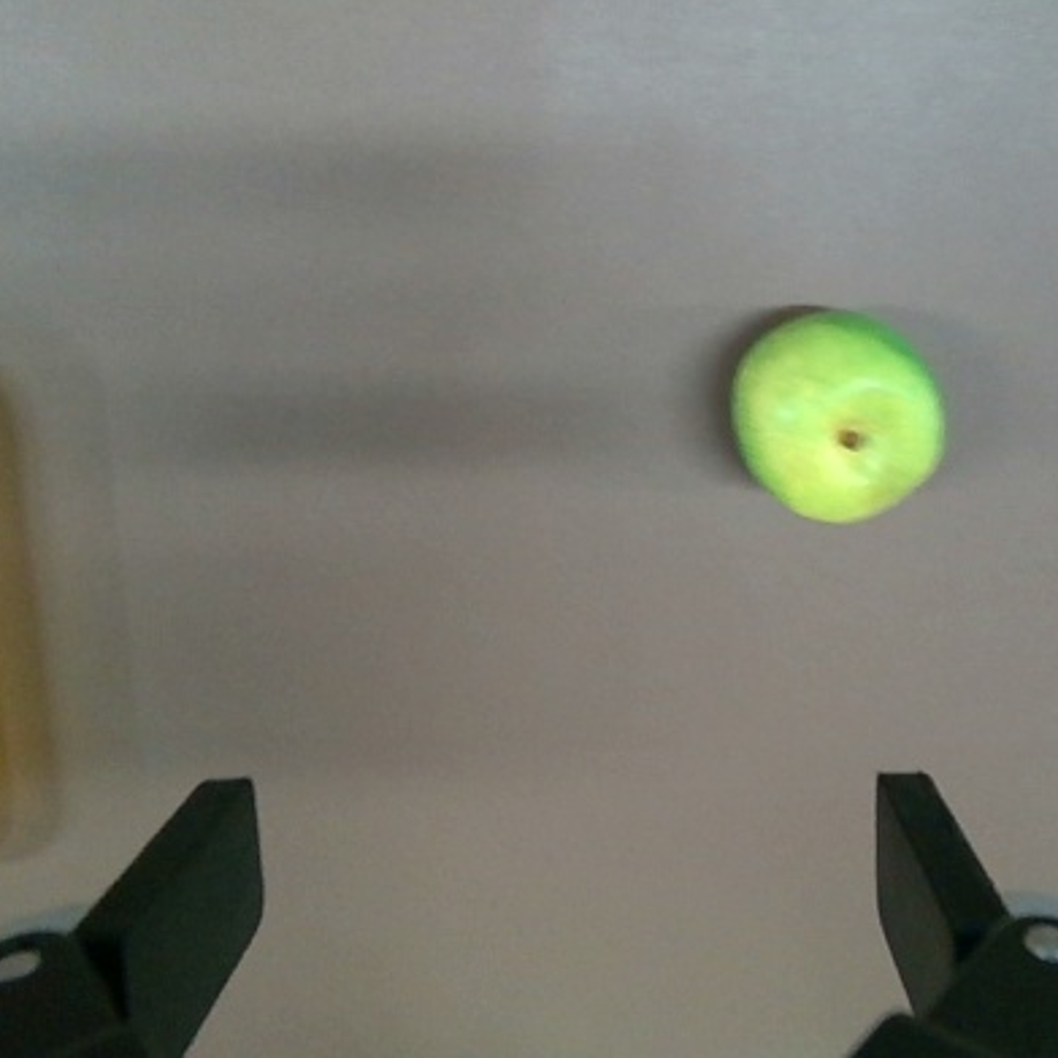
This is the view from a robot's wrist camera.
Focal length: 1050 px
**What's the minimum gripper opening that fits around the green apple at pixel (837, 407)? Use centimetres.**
7.4 centimetres

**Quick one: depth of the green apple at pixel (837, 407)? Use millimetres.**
389 millimetres

